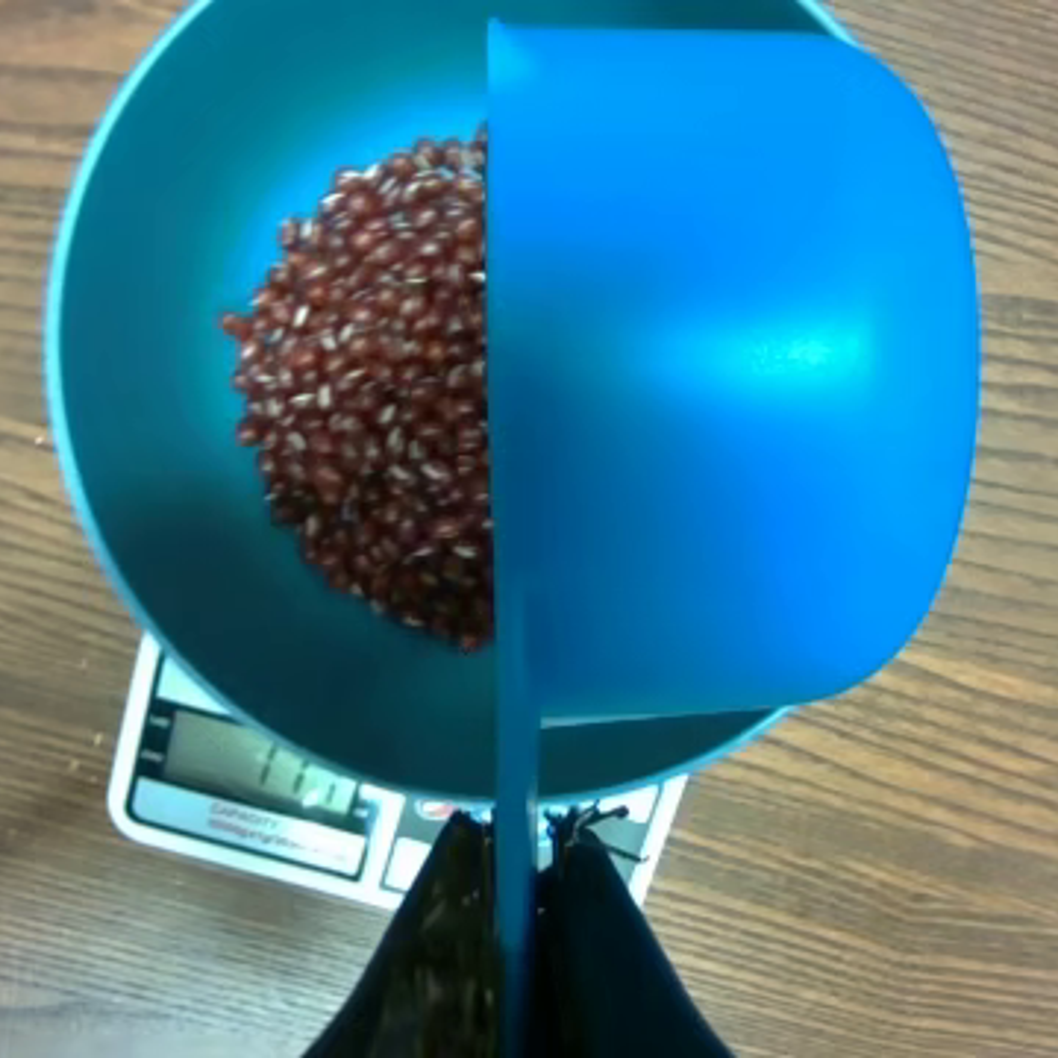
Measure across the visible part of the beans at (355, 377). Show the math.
Real size ~ 10.0 cm
Edge pixels: (353, 167), (358, 596)
Size in pixels = sqrt((358 - 353)**2 + (596 - 167)**2) = 429 px
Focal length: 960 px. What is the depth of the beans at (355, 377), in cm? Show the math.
Distance = focal length * real size / size in pixels = 960 * 10.0 / 429 = 22.4 cm
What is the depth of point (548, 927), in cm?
7.3
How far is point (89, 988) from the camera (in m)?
0.280
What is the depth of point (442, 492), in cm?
21.6
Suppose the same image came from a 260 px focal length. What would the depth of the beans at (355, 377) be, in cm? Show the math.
Distance = focal length * real size / size in pixels = 260 * 10.0 / 429 = 6.1 cm
